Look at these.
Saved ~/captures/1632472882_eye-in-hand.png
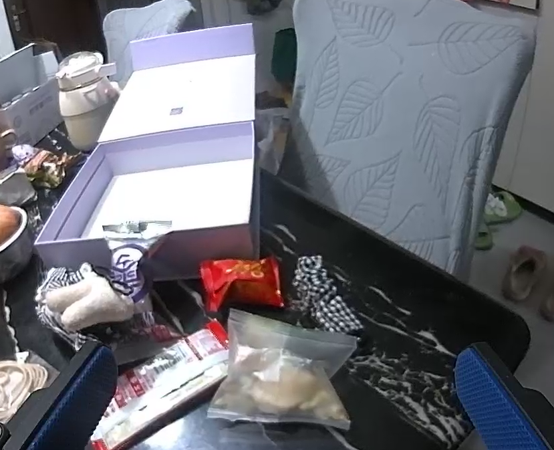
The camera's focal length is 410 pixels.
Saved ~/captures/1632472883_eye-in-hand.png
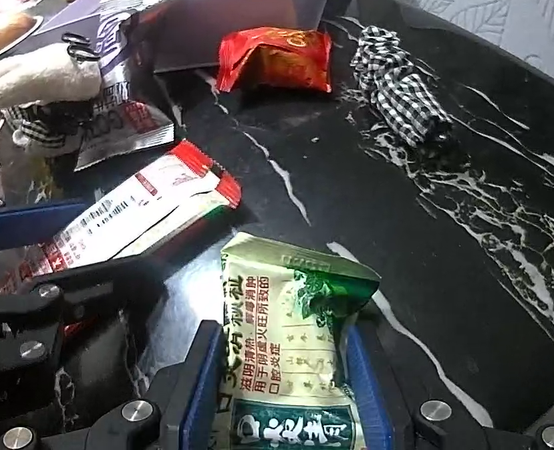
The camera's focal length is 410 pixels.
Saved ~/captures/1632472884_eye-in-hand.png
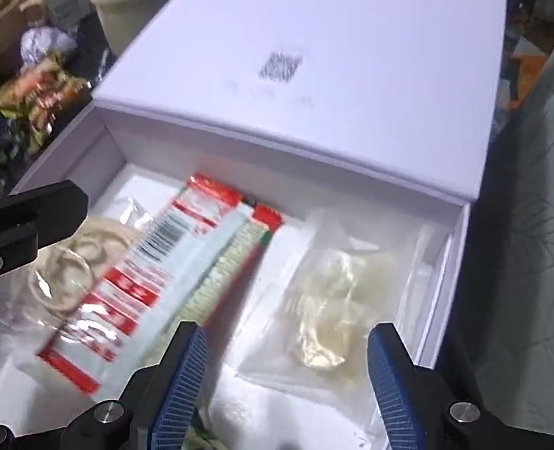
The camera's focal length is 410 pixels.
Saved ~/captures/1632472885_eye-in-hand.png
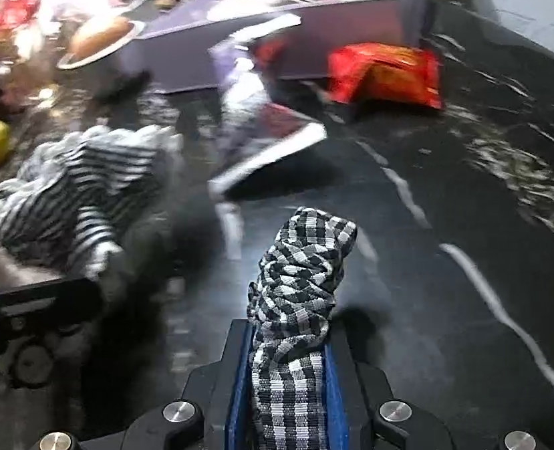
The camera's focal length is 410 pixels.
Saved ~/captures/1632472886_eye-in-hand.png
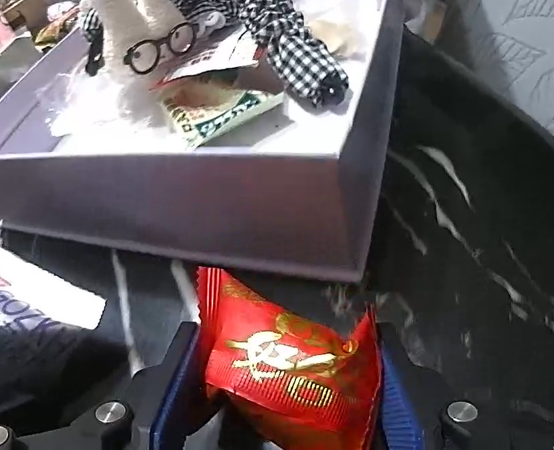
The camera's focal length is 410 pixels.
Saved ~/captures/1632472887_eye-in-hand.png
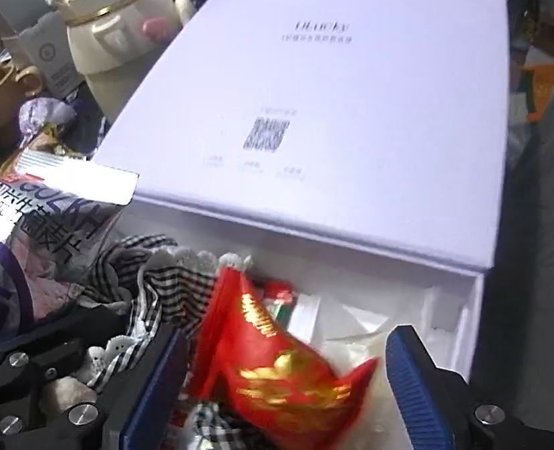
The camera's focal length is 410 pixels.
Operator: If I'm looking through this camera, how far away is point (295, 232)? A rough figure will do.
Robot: It's roughly 17 cm from the lens.
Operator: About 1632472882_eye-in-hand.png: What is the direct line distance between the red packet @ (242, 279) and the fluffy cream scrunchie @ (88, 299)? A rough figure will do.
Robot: Roughly 13 cm in a straight line.
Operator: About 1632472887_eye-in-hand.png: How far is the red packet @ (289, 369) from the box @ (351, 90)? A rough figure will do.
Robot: That's roughly 14 cm.
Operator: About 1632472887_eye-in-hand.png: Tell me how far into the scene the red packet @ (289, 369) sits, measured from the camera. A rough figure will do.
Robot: Roughly 12 cm from the viewpoint.
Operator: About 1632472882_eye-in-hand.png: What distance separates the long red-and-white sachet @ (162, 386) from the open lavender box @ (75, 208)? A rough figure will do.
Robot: ~26 cm
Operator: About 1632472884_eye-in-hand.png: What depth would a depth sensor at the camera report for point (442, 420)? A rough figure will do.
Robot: 7 cm or so.
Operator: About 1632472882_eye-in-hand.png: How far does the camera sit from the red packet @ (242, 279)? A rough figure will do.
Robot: About 34 cm from the camera.
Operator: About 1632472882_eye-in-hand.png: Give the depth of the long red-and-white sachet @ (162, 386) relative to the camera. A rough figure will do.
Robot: I'd say 28 cm.
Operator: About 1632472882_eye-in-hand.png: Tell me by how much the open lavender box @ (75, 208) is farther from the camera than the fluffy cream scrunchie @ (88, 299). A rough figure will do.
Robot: 17 cm behind.
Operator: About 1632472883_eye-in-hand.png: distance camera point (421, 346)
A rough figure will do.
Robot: The depth is 12 cm.
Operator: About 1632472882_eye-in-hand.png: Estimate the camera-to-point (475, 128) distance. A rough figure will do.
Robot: About 53 cm.
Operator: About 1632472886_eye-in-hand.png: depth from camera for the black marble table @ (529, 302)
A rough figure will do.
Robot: 12 cm, roughly.
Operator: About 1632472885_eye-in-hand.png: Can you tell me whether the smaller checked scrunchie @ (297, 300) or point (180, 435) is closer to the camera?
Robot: Point (180, 435) is nearer.
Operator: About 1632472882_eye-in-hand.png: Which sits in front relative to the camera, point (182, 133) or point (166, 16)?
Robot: Point (182, 133) is nearer.
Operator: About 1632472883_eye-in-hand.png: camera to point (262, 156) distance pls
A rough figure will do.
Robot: 20 cm from the camera.
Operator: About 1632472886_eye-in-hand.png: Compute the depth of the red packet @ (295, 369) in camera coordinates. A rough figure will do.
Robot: I'd say 9 cm.
